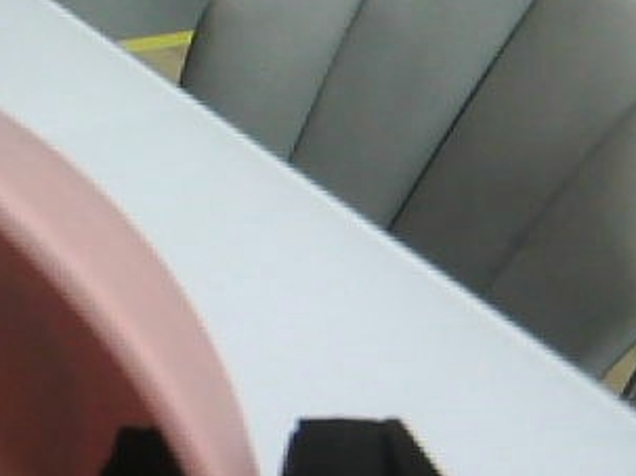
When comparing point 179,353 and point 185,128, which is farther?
point 185,128

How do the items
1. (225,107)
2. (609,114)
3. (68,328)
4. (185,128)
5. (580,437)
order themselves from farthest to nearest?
1. (225,107)
2. (609,114)
3. (185,128)
4. (580,437)
5. (68,328)

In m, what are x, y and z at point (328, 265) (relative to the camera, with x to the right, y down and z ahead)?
(0.007, 0.017, 0.660)

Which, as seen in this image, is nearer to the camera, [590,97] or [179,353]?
[179,353]

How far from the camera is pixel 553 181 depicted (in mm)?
929

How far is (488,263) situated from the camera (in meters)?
0.965

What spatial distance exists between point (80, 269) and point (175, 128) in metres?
0.655

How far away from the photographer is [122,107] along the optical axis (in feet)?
2.384

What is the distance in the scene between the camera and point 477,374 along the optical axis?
2.050ft

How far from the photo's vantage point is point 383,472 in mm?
104

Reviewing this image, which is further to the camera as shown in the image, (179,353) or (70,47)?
(70,47)

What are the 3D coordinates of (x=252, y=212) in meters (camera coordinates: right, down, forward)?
(-0.043, -0.017, 0.677)

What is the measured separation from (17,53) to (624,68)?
513 millimetres

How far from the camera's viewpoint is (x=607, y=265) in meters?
0.855

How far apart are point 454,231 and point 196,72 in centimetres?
28.6

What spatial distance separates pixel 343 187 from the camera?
3.369 ft

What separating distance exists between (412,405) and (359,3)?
0.514m

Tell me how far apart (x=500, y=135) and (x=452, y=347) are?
378 millimetres

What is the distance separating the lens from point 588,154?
910mm

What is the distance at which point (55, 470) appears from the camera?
142mm

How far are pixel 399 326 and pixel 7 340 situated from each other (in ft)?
1.664

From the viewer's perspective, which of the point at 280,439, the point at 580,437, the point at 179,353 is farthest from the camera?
the point at 580,437

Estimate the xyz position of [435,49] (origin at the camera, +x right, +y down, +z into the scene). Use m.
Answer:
(0.110, -0.178, 0.985)
